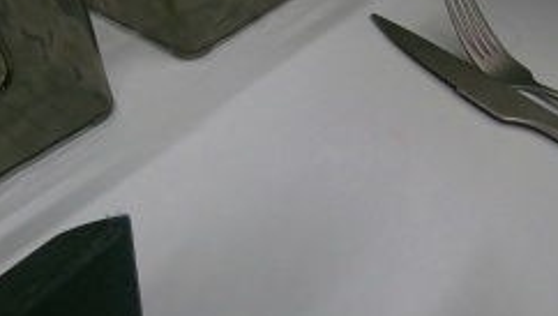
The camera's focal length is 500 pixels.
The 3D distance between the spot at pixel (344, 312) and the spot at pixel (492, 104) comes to 12.4 centimetres.
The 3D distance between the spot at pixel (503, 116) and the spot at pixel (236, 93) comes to 11.9 centimetres.
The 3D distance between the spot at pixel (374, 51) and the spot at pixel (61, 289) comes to 21.2 centimetres.
